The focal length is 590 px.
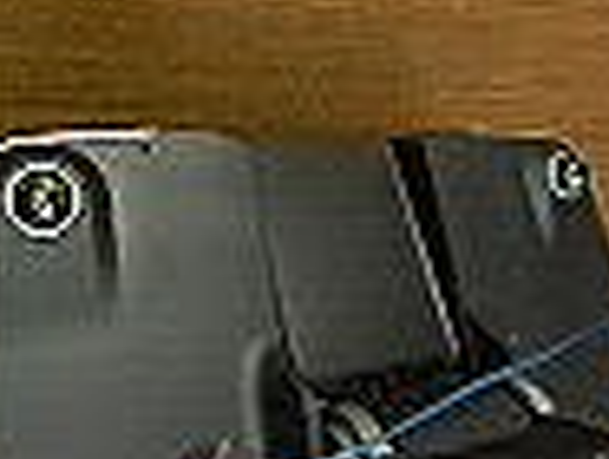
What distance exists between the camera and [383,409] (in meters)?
0.436

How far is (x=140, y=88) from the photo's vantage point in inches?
31.25

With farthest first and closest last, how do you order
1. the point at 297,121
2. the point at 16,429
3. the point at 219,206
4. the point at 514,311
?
the point at 297,121
the point at 514,311
the point at 219,206
the point at 16,429

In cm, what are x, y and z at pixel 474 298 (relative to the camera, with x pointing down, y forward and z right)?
(6.7, 58.1, 16.6)

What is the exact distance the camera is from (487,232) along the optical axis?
61.2cm

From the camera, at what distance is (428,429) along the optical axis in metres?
0.423

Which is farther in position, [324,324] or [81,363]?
[324,324]

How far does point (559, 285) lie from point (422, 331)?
0.558ft

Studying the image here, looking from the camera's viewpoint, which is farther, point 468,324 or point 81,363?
point 468,324

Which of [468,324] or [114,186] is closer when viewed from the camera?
[114,186]

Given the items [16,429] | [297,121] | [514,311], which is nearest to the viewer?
[16,429]

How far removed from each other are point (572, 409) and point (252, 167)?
15.66 inches

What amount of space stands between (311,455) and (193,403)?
0.097 metres

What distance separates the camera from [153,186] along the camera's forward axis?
19.30 inches

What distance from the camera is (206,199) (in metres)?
0.504

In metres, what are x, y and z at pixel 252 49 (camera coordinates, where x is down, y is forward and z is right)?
(-0.258, 0.847, -0.075)

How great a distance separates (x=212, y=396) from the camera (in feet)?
1.507

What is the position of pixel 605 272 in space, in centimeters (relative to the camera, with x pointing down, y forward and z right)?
(4.8, 67.0, 34.0)

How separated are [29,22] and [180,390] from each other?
0.562m

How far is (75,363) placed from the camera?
1.435ft

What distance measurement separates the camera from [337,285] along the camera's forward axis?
564 mm

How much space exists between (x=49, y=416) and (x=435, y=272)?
37.1cm

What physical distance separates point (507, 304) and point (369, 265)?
14.5cm
